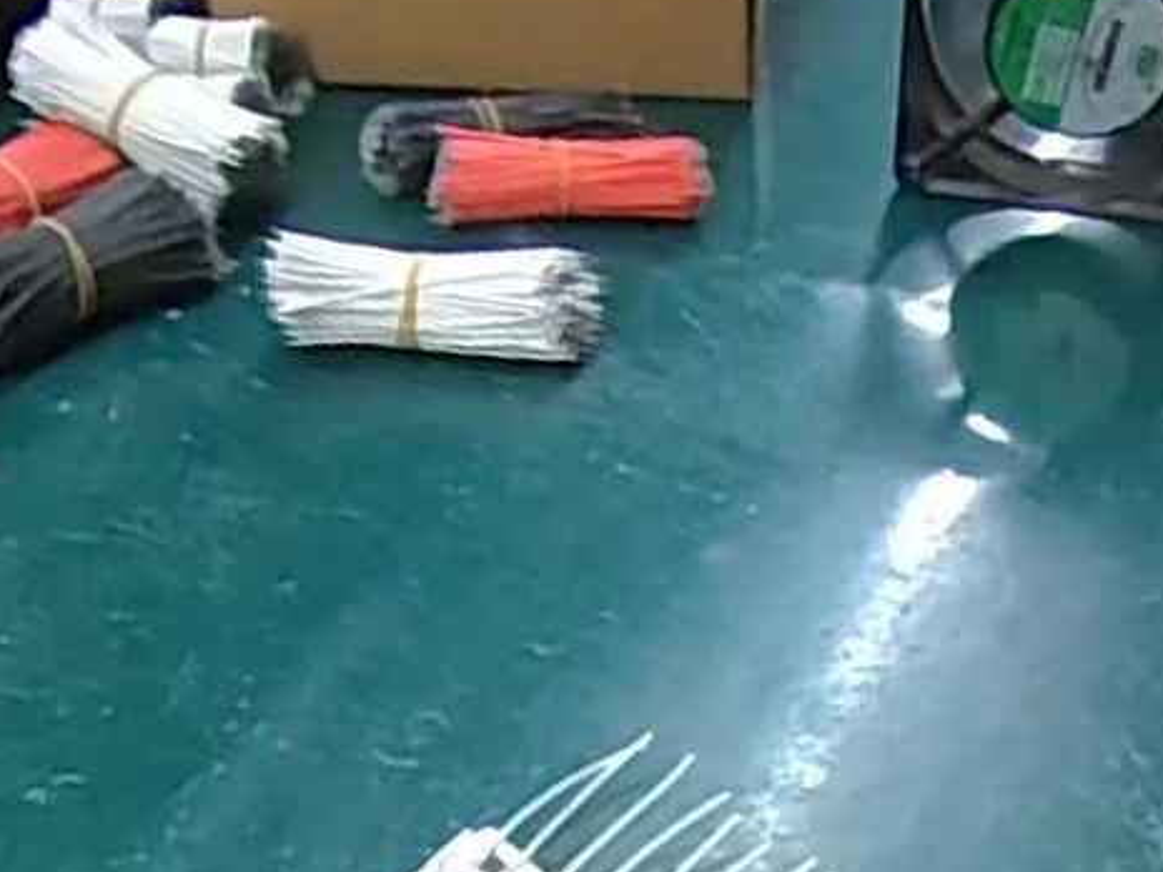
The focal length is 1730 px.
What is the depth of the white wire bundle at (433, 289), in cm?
53.8
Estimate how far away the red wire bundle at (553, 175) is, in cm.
59.7
